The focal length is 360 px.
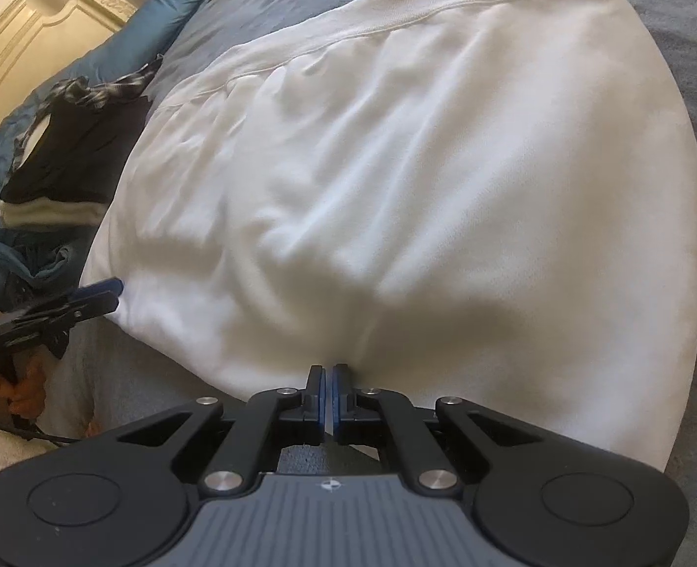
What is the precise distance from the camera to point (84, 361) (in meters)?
0.358

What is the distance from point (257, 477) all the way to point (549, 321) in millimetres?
103

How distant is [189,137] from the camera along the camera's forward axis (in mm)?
296

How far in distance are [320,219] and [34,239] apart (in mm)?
570

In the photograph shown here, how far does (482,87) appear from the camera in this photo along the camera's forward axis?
146mm

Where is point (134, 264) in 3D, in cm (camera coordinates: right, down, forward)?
(-20.2, -1.8, 30.6)

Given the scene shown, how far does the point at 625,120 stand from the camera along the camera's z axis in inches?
4.39

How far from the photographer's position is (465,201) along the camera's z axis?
13.6 centimetres

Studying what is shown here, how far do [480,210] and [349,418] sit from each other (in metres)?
0.090

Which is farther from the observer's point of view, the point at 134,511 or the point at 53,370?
the point at 53,370

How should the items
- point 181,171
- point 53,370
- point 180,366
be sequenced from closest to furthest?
1. point 180,366
2. point 181,171
3. point 53,370

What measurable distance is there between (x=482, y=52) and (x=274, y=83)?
0.157 m

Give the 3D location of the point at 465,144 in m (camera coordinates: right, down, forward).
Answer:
(0.051, -0.059, 0.144)

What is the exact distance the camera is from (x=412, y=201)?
0.147 meters

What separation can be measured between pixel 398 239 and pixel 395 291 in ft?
0.070

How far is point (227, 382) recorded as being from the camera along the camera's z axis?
18.8 cm

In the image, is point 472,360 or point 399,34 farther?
point 399,34

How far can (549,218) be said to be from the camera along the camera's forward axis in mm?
121

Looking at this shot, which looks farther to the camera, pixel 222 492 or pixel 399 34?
pixel 399 34

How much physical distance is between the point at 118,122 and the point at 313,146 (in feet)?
1.781

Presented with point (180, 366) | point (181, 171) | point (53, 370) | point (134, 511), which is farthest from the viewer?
point (53, 370)

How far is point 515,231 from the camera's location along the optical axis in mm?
125

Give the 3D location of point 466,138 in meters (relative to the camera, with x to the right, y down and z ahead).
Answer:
(0.052, -0.062, 0.145)
